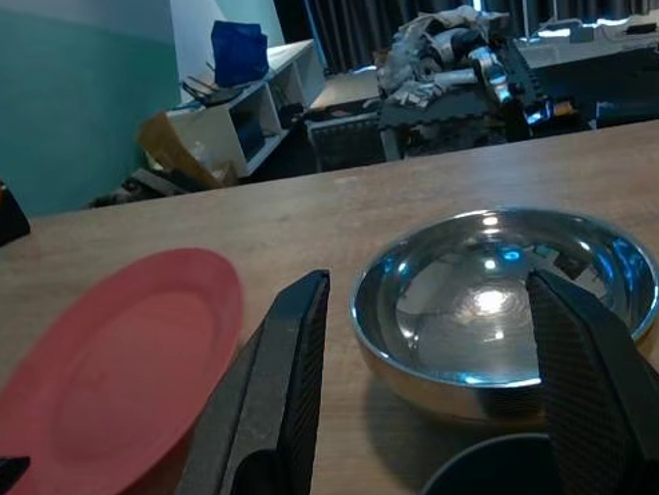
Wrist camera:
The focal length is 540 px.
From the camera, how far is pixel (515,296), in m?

0.317 m.

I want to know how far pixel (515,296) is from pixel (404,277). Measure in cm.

6.7 cm.

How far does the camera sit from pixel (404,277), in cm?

33.3 cm.

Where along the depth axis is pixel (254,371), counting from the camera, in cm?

7.9 cm.

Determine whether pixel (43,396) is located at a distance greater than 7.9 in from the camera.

Yep.

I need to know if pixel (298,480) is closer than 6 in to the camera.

Yep.

